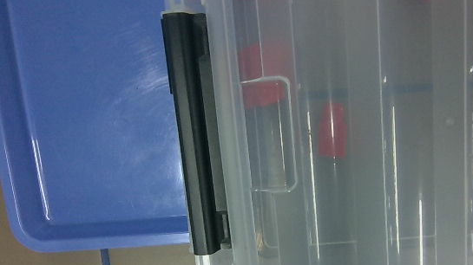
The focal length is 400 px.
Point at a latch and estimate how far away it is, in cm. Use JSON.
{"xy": [195, 129], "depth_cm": 28.6}
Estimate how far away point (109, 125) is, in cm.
46.0
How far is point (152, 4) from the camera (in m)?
0.44
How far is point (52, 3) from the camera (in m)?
0.44
